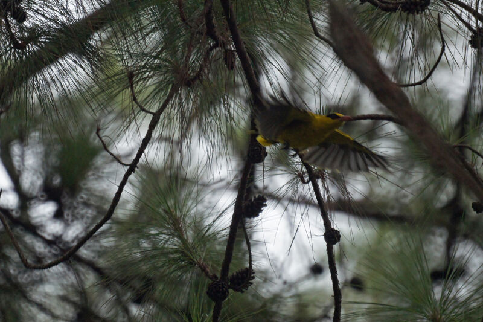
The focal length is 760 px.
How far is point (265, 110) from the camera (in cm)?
127.2
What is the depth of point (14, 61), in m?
1.251
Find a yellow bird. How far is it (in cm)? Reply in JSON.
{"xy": [313, 136], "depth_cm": 136.7}
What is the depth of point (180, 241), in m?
1.358
